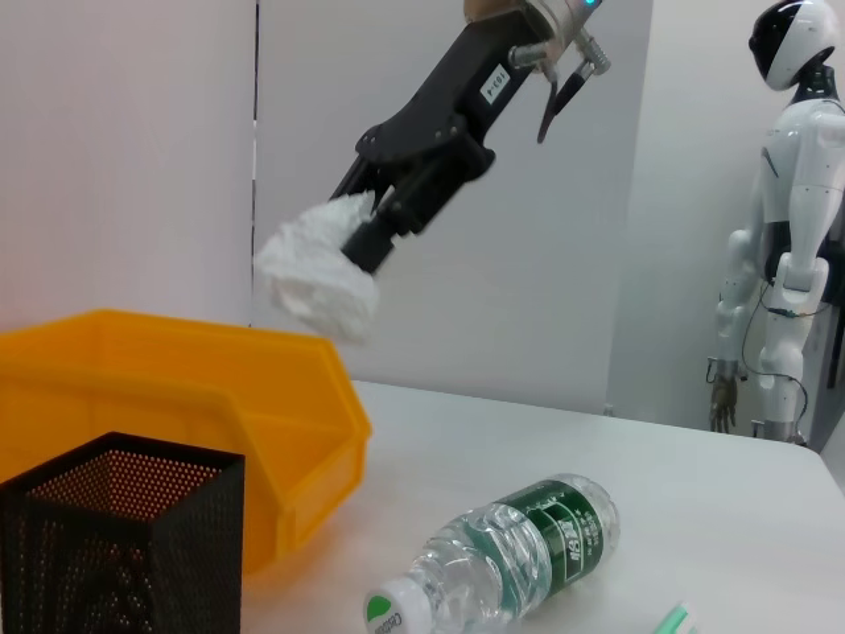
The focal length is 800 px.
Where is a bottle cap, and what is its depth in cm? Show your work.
Location: (398, 608)
Opposite edges: (365, 605), (429, 605)
Apparent span = 429 - 365 = 64 px
Real span: about 3.2 cm
Distance = focal length * real span / apparent span = 800 * 3.2 / 64 = 40.0 cm
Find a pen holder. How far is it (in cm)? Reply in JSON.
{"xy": [124, 527], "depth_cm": 29.9}
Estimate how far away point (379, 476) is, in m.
0.63
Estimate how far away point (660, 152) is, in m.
2.37
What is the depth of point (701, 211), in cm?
236.8
